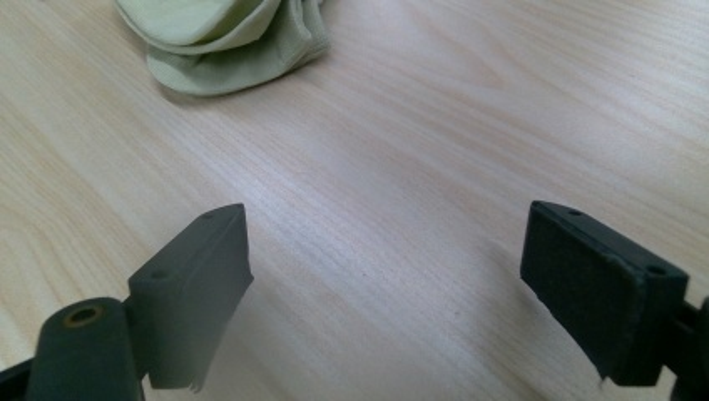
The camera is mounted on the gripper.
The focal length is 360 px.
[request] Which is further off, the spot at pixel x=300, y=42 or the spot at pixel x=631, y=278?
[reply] the spot at pixel x=300, y=42
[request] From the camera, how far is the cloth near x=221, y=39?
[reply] 12.7 centimetres
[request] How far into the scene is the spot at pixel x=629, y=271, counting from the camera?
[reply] 6.4 centimetres
